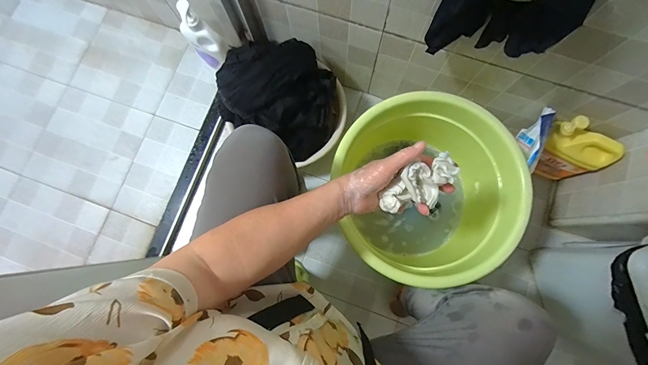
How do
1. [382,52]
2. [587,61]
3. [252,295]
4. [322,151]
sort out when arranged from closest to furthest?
[252,295]
[587,61]
[382,52]
[322,151]

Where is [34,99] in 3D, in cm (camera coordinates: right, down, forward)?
(-90.0, -25.7, 94.3)

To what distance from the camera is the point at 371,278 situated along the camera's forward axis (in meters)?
0.833

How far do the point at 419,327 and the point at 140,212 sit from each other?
0.786 m

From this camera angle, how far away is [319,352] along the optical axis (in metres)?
0.335

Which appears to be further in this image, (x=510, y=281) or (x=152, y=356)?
(x=510, y=281)

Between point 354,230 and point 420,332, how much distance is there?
0.189 metres

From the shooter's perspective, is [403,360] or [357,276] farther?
[357,276]

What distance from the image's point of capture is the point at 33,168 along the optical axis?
2.969 feet

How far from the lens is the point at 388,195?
0.415 metres

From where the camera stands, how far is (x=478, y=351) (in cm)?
40.6

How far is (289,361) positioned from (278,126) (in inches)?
20.64

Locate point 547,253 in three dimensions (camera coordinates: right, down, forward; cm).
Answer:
(57.5, 18.2, 77.9)

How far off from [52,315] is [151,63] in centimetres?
89.4

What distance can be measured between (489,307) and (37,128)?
126.4 centimetres

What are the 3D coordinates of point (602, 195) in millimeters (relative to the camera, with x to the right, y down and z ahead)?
(648, 31, 705)

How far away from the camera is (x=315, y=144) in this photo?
2.519ft

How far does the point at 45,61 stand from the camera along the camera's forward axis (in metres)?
0.974

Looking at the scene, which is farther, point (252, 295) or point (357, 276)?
point (357, 276)

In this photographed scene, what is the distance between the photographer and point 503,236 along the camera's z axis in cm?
55.4

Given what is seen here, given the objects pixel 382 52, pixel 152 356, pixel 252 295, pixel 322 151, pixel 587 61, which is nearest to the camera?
pixel 152 356

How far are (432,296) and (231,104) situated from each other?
0.613 m

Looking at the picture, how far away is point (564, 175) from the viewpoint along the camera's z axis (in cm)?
79.3
